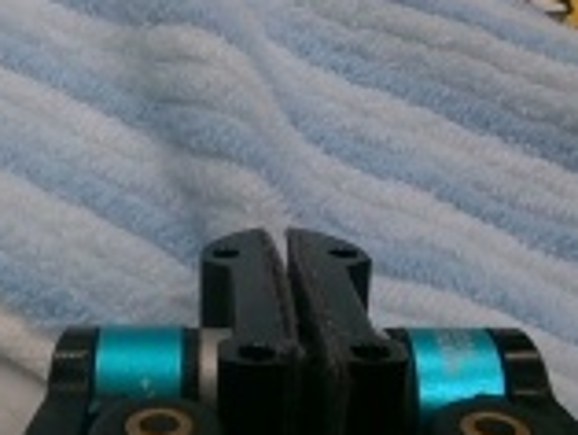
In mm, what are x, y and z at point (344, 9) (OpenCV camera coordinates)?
(10, -41, 164)

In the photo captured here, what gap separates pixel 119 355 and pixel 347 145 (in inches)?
2.98

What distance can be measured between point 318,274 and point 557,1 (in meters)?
0.114

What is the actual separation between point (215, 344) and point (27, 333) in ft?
0.139

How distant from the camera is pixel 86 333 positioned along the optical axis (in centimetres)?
8.0

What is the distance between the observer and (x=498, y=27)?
6.64 inches

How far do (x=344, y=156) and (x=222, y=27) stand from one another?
1.42 inches

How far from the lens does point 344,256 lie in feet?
0.314

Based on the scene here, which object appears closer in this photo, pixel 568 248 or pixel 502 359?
pixel 502 359

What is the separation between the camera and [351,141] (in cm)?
14.4

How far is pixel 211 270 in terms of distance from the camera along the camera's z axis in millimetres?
93

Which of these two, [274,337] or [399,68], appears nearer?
[274,337]

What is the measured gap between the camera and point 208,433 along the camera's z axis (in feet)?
0.216

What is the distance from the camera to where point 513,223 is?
0.459ft

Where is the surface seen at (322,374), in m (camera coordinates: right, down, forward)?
(0.003, 0.015, 0.075)

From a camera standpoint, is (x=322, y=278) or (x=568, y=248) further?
(x=568, y=248)

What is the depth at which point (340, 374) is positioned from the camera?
0.072 metres

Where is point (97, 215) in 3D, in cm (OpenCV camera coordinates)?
(-3.0, 0.0, 12.4)

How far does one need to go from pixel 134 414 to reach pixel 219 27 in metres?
0.102

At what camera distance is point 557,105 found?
0.158 meters

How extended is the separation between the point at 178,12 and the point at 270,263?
0.251 feet
